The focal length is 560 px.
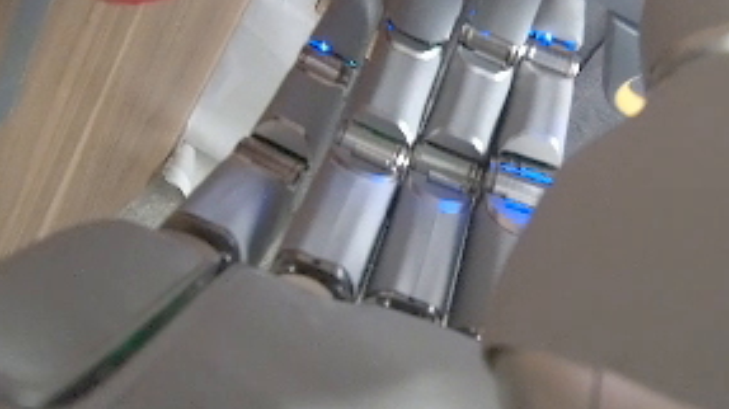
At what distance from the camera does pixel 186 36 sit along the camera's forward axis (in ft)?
1.45

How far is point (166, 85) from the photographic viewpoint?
47.1cm

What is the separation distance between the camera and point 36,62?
11.70 inches

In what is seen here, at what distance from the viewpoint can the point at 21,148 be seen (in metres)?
0.34

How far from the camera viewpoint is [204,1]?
0.43 meters

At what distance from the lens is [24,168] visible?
0.36m

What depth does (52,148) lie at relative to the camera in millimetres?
373
